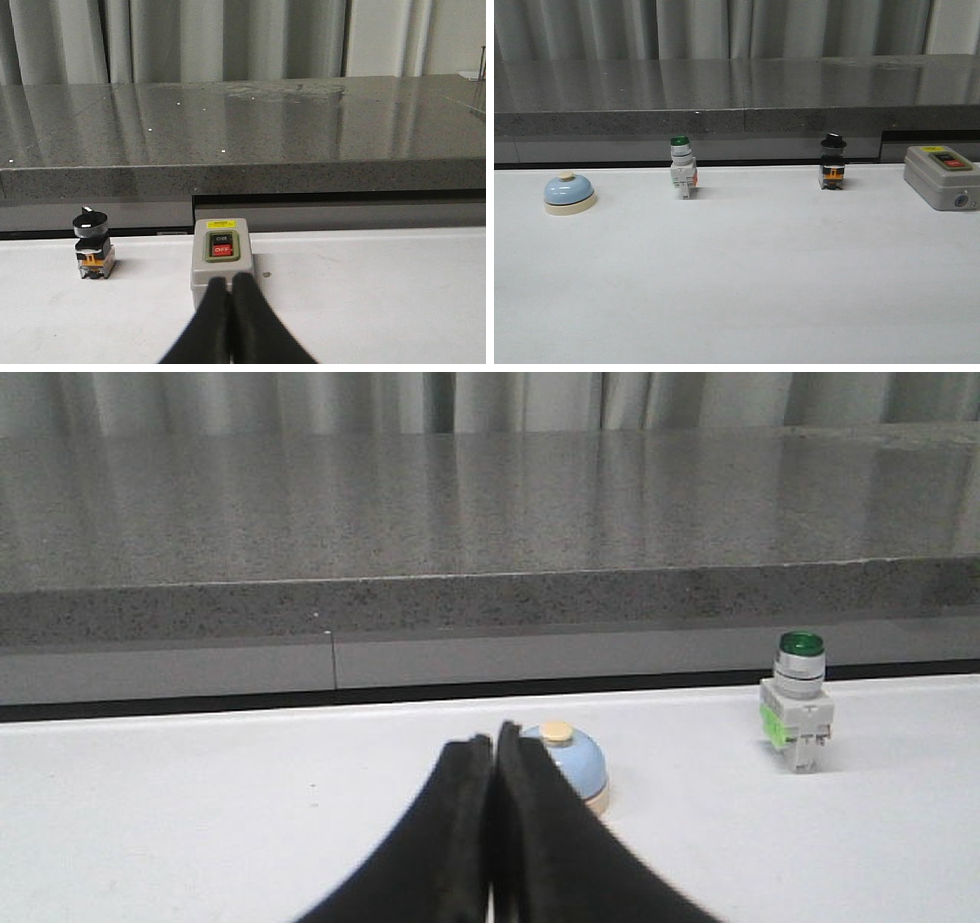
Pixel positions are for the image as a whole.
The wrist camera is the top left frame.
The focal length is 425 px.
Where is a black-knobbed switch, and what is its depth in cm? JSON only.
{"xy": [92, 244], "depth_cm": 43.6}
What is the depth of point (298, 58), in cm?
105.6
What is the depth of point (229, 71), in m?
1.074
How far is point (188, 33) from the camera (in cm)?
105.4
